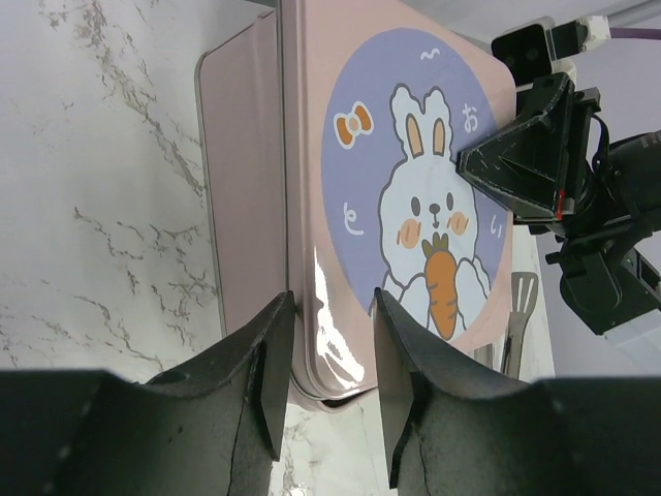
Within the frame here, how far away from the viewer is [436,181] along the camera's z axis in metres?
0.22

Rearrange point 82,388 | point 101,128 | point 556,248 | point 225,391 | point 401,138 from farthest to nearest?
point 556,248
point 401,138
point 101,128
point 225,391
point 82,388

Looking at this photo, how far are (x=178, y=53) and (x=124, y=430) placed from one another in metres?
0.20

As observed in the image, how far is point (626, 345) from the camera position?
343mm

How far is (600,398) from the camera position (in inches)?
1.32

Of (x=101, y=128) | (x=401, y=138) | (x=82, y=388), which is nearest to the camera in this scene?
(x=82, y=388)

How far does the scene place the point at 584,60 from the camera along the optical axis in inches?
23.93

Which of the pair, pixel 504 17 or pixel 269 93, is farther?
pixel 504 17

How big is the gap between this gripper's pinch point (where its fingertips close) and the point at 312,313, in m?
0.01

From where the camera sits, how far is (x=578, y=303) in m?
0.34

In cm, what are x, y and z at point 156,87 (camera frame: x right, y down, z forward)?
(-8.2, -7.4, 18.2)

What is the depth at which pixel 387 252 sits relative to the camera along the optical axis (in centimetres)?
18.8

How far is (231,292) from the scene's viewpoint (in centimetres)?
19.4

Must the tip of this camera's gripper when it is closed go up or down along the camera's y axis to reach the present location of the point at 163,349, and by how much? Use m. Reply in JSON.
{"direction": "down", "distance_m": 0.025}

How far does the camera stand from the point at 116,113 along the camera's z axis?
0.17m

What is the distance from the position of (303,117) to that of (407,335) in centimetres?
9.8

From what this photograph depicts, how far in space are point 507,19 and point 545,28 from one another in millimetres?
249

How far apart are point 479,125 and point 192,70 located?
16.4cm

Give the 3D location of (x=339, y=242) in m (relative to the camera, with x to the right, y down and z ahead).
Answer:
(0.001, -0.003, 0.167)

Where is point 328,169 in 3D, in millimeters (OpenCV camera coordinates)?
(-3, -32, 165)

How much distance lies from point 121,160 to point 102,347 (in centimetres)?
7.7

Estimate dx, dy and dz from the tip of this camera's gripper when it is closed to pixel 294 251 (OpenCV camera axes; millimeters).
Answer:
(-15, -18, 13)

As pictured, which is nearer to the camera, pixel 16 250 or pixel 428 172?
pixel 16 250

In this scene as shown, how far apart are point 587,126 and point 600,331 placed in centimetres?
18.0

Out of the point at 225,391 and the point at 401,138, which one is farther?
the point at 401,138

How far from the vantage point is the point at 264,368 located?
89 mm

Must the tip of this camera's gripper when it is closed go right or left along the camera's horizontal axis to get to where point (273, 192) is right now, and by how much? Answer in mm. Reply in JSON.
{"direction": "left", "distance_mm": 25}
